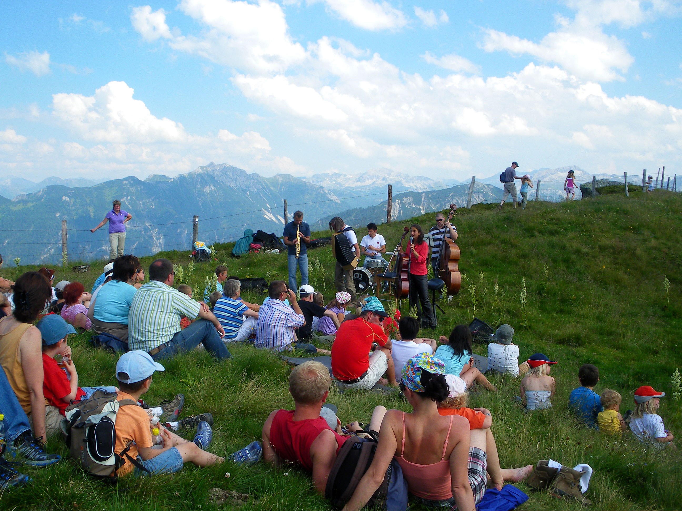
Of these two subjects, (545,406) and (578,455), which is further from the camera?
(545,406)

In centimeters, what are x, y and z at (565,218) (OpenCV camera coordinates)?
(721, -121, 1418)

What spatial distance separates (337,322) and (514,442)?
12.6 feet

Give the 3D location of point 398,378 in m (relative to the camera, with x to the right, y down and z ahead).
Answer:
(0.74, 1.58, 5.65)

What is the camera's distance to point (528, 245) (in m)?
12.6

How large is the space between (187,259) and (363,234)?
5.96m

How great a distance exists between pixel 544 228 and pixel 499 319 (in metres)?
5.67

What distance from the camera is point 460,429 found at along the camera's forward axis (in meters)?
2.51

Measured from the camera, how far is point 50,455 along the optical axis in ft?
8.59

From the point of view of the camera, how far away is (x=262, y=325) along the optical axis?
602 cm

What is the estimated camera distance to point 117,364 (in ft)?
9.11

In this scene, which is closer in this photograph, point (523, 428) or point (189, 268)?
point (523, 428)

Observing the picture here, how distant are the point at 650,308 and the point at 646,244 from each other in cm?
342

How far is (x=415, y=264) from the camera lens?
8.36 meters

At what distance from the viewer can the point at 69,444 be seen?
2633 millimetres

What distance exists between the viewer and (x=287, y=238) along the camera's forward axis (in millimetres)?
9969

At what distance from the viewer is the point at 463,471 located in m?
2.49

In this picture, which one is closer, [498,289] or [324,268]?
[498,289]

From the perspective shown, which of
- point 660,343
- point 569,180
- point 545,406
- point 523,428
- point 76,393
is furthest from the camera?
point 569,180

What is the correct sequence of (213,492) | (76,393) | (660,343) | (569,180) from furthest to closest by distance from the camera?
(569,180) → (660,343) → (76,393) → (213,492)

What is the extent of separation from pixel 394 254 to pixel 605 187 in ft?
63.8

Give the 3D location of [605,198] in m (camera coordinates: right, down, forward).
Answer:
(10.14, -2.17, 16.88)

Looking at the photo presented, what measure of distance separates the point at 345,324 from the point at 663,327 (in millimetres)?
7975
